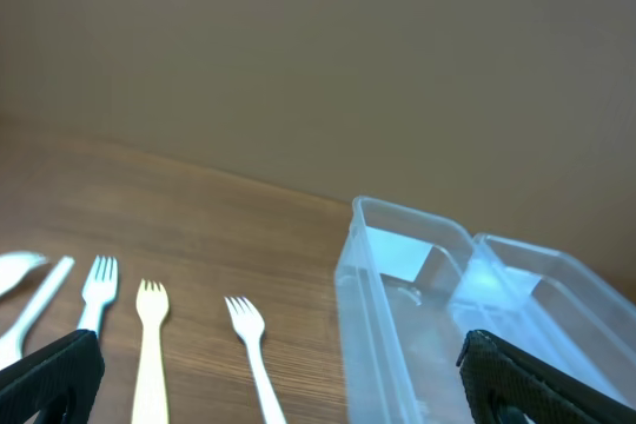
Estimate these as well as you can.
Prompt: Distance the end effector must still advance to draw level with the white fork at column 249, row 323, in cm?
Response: 19.3

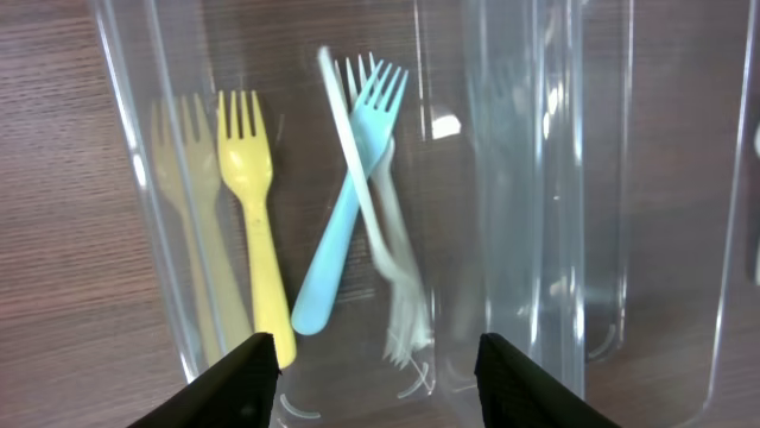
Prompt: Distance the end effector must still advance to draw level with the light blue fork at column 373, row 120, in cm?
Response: 14.8

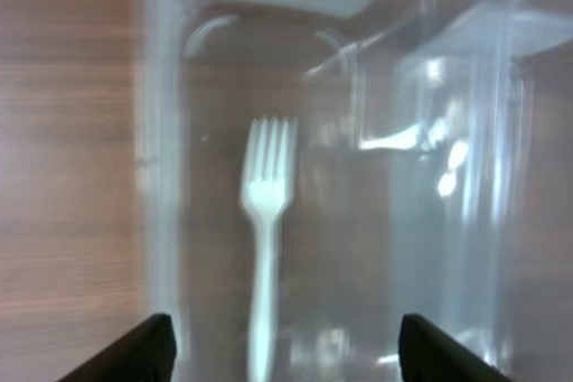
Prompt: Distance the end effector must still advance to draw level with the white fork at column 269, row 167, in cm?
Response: 14.4

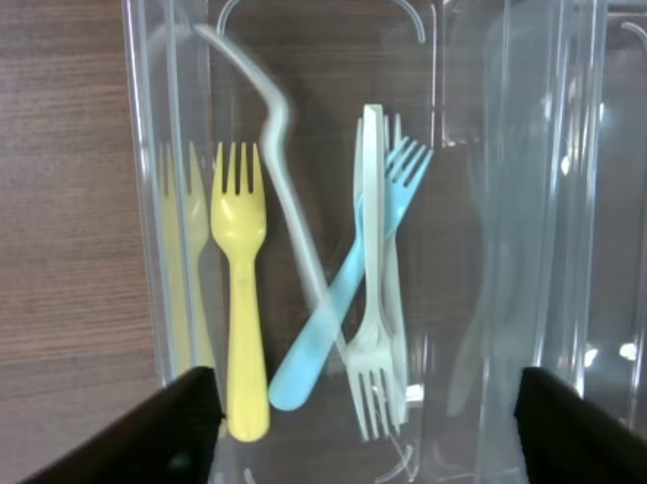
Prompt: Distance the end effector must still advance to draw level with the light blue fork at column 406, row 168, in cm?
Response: 16.8

